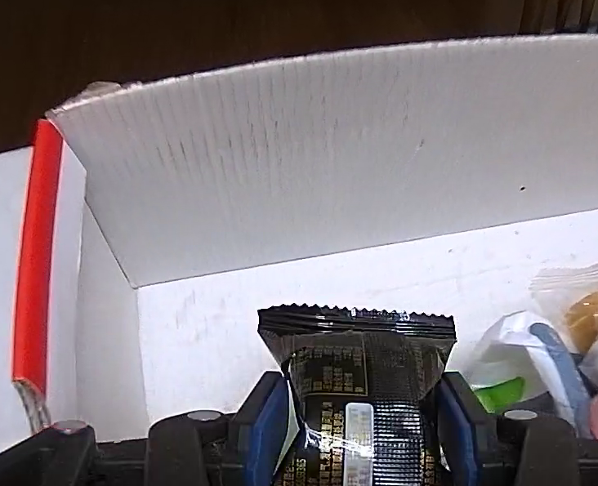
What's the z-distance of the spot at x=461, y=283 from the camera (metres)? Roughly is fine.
0.27
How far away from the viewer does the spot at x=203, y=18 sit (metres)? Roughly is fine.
1.61
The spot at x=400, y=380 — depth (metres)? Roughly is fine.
0.13
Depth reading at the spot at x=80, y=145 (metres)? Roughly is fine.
0.20
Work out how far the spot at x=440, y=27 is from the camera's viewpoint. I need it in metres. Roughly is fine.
1.52
